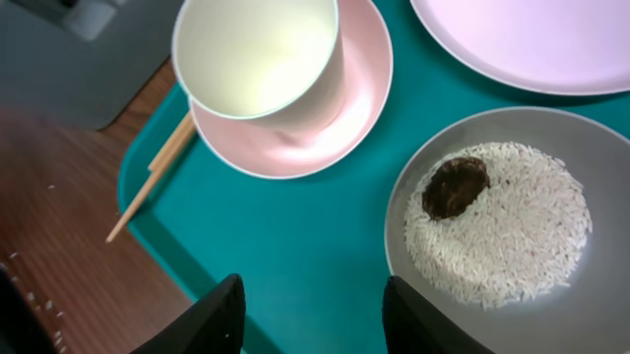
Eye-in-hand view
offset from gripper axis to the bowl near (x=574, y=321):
Right by 12 cm, then down by 5 cm.
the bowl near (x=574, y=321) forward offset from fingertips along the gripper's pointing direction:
4 cm.
